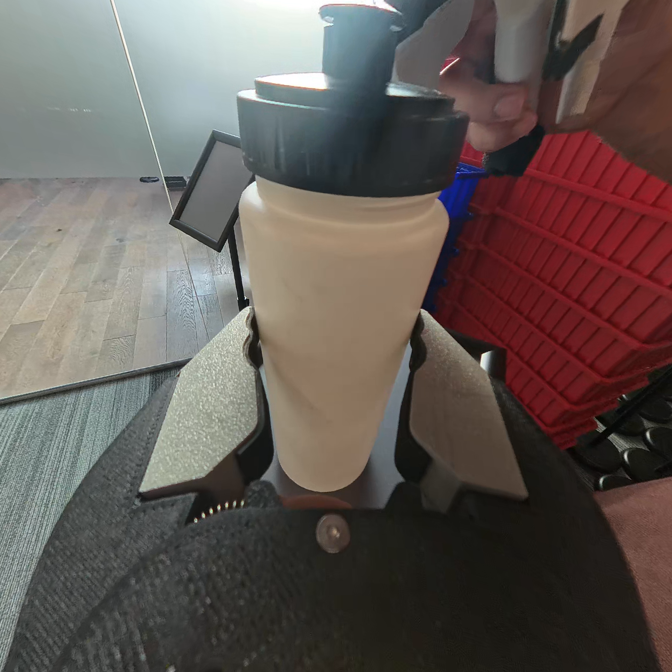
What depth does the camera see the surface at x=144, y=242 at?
2.619 metres.
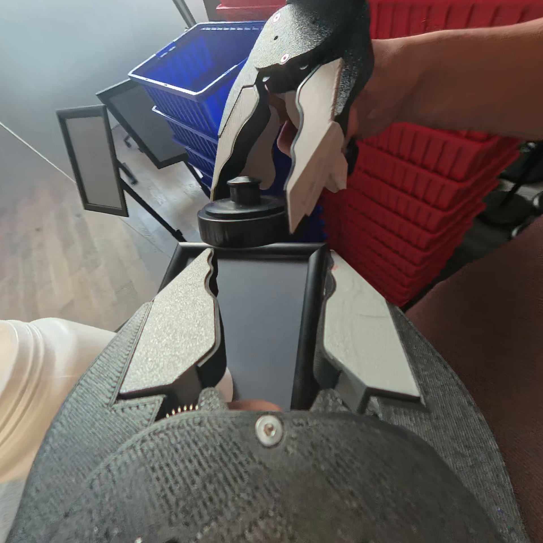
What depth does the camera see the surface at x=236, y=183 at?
0.135 metres.
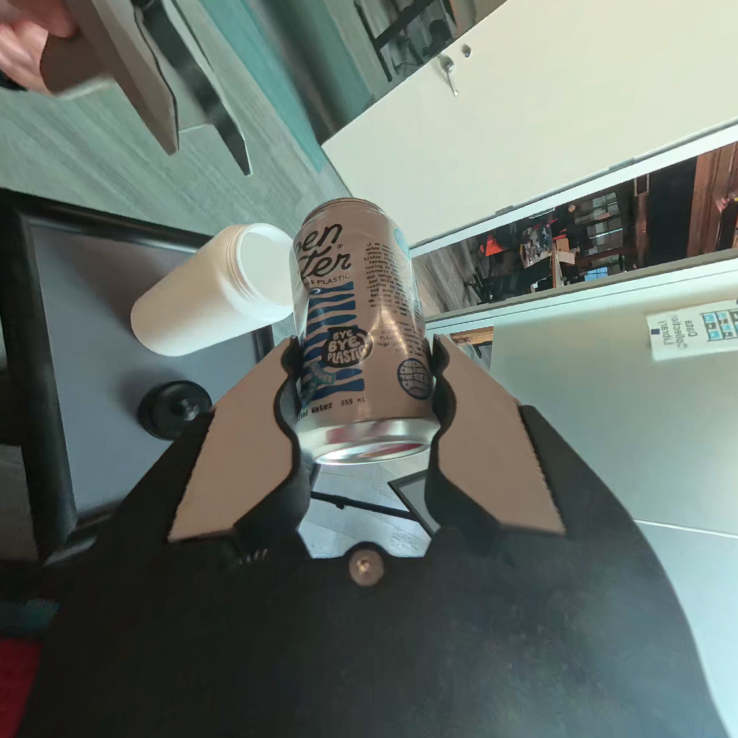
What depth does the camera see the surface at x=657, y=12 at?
1.276 metres.
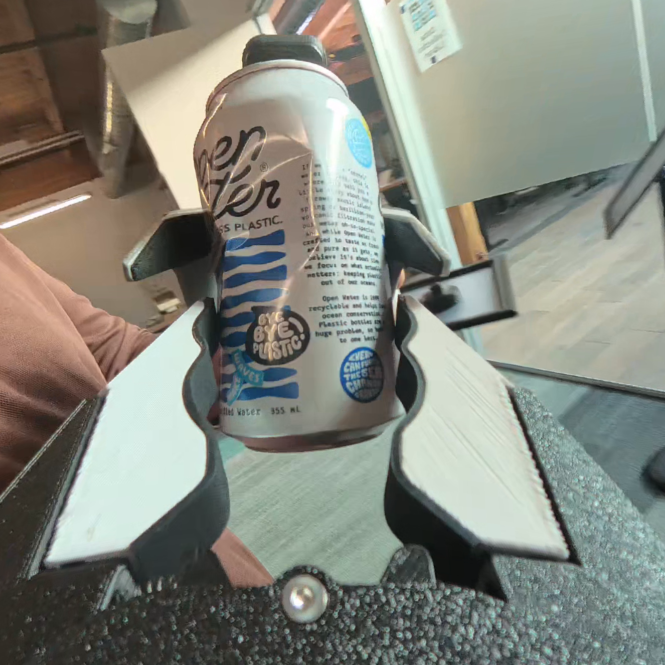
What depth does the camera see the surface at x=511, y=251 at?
4.103 metres.
